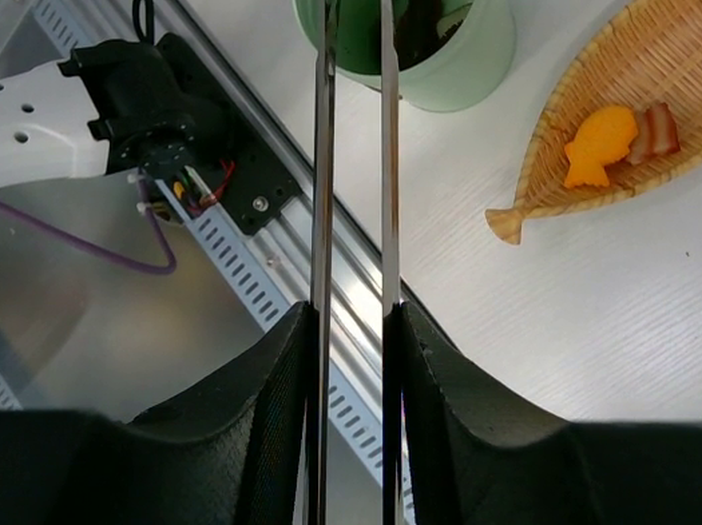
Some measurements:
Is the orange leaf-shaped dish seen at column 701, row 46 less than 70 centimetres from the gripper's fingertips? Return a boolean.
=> true
